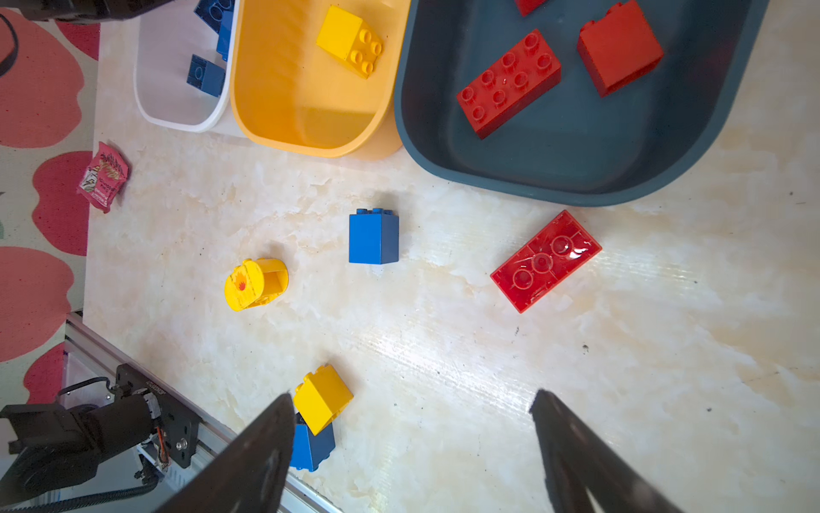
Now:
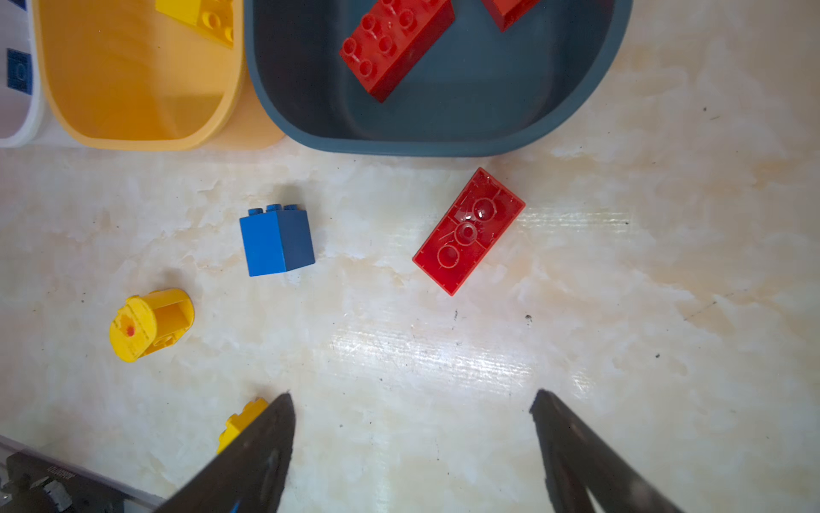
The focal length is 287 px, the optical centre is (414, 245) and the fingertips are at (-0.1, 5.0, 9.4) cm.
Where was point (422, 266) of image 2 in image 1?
[498, 282]
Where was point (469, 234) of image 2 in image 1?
[543, 263]
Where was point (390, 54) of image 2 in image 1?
[501, 105]
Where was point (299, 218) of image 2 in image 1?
[393, 222]
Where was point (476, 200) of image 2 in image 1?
[556, 236]
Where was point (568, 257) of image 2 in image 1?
[632, 302]
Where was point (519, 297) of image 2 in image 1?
[580, 327]
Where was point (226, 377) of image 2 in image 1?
[304, 340]
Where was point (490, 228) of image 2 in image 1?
[564, 263]
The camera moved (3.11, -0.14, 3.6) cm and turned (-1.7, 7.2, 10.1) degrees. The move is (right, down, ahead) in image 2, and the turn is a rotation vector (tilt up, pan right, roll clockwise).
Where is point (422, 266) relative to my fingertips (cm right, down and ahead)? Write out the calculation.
In image 1: (498, 282)
Lens distortion: small
With the camera's turn undone = (498, 282) rotated by (1.7, -7.2, -10.1) degrees = (464, 261)
Shift in x = 464 - 422 = 42 px
Pixels from centre = 464 - 414 = 50 px
Depth = (focal length * move right - pixels from centre * move ahead) / shift = (287 * 3.11 - 50 * 3.6) / 42 = (892.57 - 180) / 42 = 712.57 / 42 = 17.0 cm
Right of the camera = (x - centre x) * depth / focal length = (422 - 414) * 17.0 / 287 = 0.5 cm
Down from the camera = (y - centre y) * depth / focal length = (266 - 245) * 17.0 / 287 = 1.2 cm
Offset = (right, down, depth) - fingertips = (0.5, 1.2, 17.0) - (-0.1, 5.0, 9.4) = (0.6, -3.8, 7.6) cm
If I closed now, would that point be between the fingertips? no
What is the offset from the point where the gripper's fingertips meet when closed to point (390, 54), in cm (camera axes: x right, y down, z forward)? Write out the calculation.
In image 1: (501, 105)
Lens distortion: small
With the camera's turn undone = (501, 105) rotated by (1.7, -7.2, -10.1) degrees = (438, 88)
Shift in x = 438 - 390 = 48 px
Pixels from centre = 438 - 414 = 24 px
Depth = (focal length * move right - pixels from centre * move ahead) / shift = (287 * 3.11 - 24 * 3.6) / 48 = (892.57 - 86.4) / 48 = 806.17 / 48 = 16.8 cm
Right of the camera ≈ -1.4 cm
Down from the camera ≈ -10.5 cm
Offset = (right, down, depth) - fingertips = (-1.4, -10.5, 16.8) - (-0.1, 5.0, 9.4) = (-1.3, -15.5, 7.4) cm
If I closed now, would that point be between the fingertips? no
